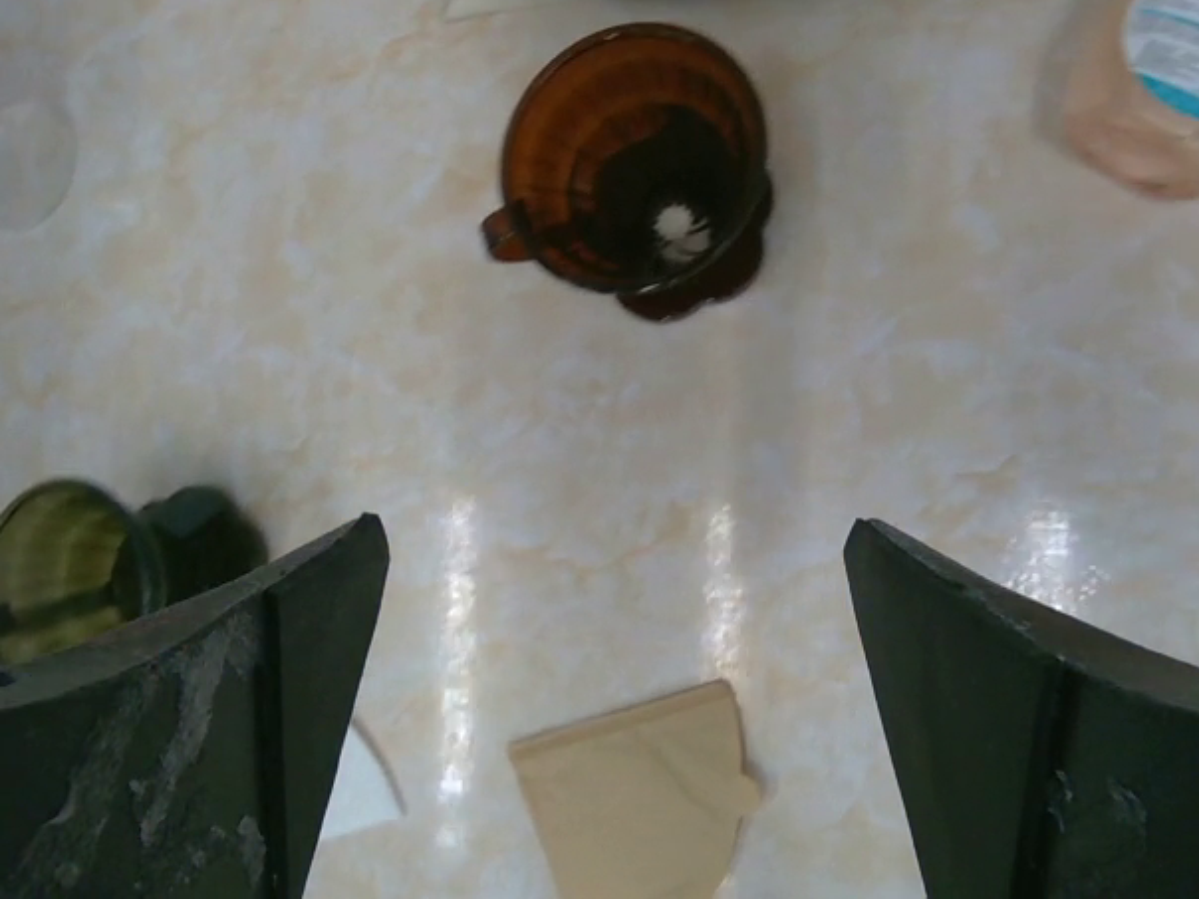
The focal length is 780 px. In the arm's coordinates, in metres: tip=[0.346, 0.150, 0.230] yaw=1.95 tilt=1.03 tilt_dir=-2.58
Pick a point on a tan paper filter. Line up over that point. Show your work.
Tan paper filter: pixel (642, 794)
Where the gripper would land: (758, 531)
Error right in the image ~ -0.056 m
Error up in the image ~ -0.121 m
Image right, in the arm's axes = (cos(yaw), sin(yaw)) = (cos(1.95), sin(1.95)) = (-0.370, 0.929)
Image up, in the arm's axes = (-sin(yaw), cos(yaw)) = (-0.929, -0.370)
Move = error right * image right + error up * image up = -0.056 * (-0.370, 0.929) + (-0.121) * (-0.929, -0.370) = (0.133, -0.007) m
Goal = tip + move = (0.346, 0.150) + (0.133, -0.007) = (0.479, 0.143) m
Distance to move = sqrt(0.133**2 + (-0.007)**2) = 0.133 m
Lined up already (within 0.02 m)? 0.133 >= 0.02, so no
